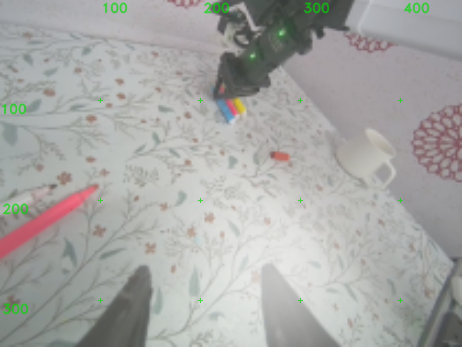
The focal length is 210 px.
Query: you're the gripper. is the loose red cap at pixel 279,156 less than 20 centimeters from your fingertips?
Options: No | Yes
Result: No
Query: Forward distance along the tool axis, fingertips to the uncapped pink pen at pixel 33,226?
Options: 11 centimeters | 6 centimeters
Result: 11 centimeters
